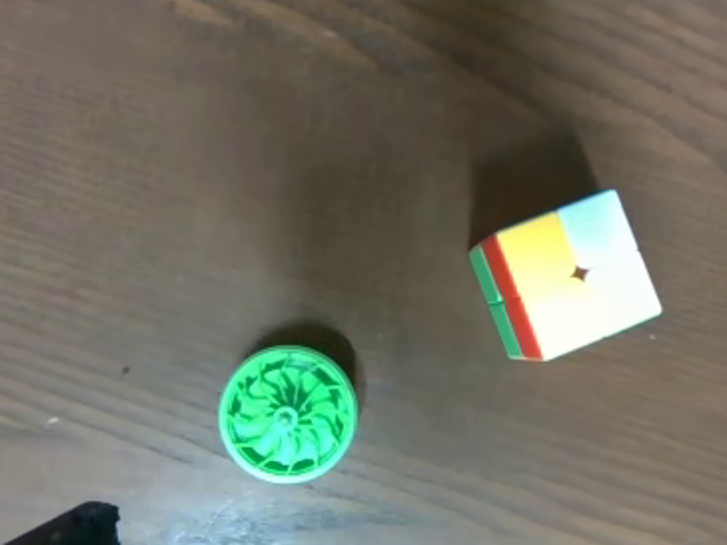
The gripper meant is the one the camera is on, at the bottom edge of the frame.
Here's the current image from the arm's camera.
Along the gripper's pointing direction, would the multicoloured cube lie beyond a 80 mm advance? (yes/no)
Yes

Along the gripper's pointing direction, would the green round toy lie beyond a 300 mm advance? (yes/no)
No

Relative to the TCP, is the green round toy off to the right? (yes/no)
No

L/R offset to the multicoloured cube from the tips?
51 mm to the right

